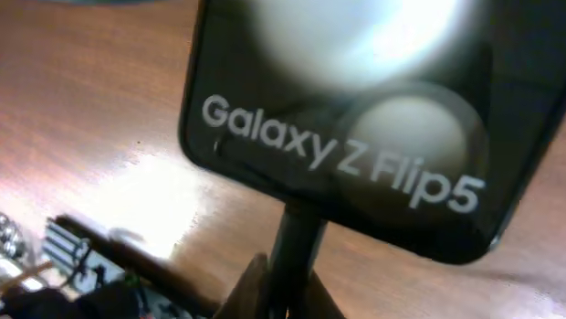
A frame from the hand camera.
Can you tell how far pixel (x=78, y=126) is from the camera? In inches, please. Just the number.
17.7
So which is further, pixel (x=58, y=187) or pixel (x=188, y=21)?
pixel (x=58, y=187)
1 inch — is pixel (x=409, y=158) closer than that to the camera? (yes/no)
no
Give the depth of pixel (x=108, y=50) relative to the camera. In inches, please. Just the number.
16.6
